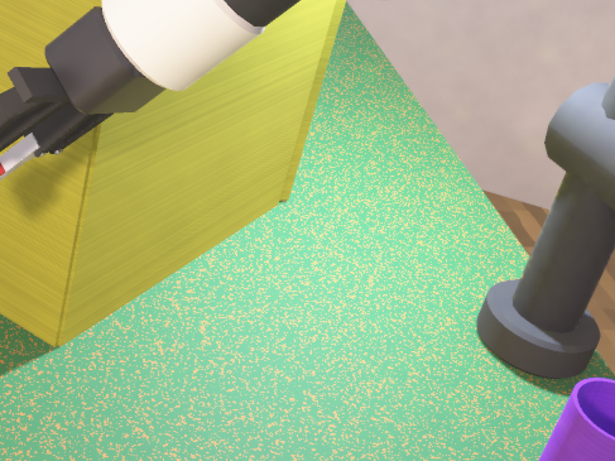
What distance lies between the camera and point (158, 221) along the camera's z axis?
0.814 m

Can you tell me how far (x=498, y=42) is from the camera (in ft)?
9.349

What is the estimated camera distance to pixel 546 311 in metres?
0.883

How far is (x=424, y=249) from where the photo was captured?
102.6 cm

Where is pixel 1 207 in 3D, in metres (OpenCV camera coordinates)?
(-0.213, -0.016, 0.742)

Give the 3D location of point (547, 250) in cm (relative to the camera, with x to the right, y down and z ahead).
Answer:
(19.4, 1.6, 86.8)

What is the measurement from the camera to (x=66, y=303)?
0.749 metres

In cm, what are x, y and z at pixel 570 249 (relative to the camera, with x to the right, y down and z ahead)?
(20.8, 1.5, 85.4)

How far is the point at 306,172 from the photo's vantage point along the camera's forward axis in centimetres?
109.9

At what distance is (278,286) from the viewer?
35.69 inches

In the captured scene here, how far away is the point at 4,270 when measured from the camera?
76.3cm

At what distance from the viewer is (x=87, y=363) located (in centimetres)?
76.0
